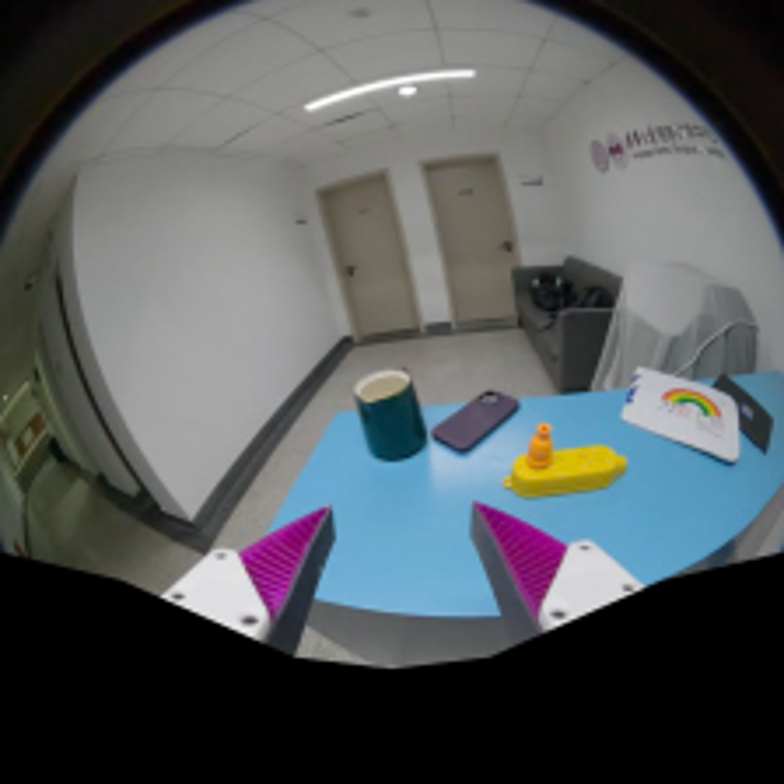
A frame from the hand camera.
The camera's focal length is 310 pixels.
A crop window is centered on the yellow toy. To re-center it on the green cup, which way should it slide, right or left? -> Left
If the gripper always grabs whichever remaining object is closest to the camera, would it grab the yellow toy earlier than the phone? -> Yes
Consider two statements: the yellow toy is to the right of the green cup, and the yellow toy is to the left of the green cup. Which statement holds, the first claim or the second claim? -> The first claim
